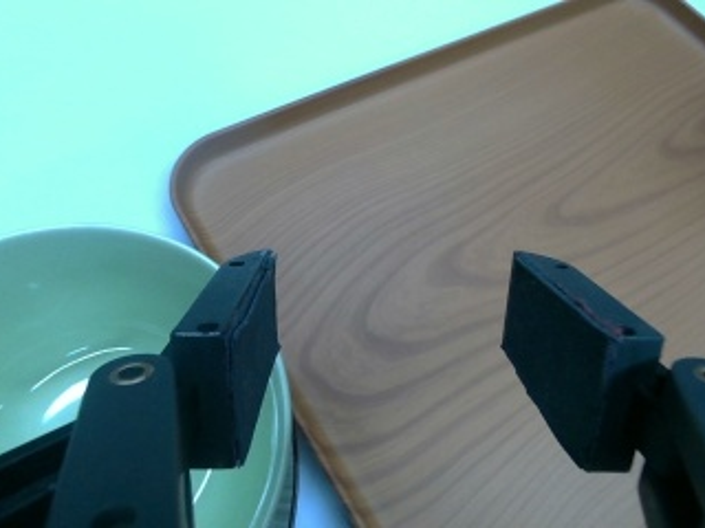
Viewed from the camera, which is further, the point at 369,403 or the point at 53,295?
the point at 369,403

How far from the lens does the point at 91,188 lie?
0.226 m

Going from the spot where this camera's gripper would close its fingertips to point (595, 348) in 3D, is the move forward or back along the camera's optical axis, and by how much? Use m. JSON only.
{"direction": "back", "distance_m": 0.039}

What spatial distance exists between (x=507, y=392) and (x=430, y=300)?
53 millimetres

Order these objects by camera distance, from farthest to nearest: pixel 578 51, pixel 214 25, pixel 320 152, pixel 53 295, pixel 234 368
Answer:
pixel 578 51
pixel 214 25
pixel 320 152
pixel 53 295
pixel 234 368

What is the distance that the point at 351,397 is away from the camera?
0.201 m

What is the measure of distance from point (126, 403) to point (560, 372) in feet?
0.229

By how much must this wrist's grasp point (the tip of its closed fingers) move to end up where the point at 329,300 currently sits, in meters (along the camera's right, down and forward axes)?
(-0.019, 0.009, 0.105)

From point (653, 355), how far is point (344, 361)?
147mm

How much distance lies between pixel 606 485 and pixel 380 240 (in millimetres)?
145

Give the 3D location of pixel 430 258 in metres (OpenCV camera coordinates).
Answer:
(0.038, -0.003, 0.236)

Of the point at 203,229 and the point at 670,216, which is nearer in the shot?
the point at 203,229

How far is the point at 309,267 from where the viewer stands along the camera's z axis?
0.736ft

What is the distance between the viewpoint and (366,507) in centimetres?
18.4

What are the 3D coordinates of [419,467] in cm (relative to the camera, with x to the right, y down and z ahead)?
(2.7, 8.2, 19.3)

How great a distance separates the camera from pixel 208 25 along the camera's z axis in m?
0.284

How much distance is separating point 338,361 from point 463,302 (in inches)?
2.64

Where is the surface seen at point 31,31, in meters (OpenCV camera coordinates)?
(-0.178, -0.129, 0.261)

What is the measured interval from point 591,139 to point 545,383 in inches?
9.67

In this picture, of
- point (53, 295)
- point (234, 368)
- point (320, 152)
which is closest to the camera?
point (234, 368)

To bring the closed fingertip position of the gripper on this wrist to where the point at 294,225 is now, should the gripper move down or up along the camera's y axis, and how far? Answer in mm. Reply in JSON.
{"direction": "up", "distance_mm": 26}

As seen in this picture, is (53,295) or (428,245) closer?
(53,295)

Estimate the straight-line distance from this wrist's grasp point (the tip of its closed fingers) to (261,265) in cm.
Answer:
3.2

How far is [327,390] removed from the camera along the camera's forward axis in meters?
0.201

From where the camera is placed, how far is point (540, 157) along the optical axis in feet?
0.903

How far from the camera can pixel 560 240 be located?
0.826 feet

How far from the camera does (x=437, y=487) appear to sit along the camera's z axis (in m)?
0.191
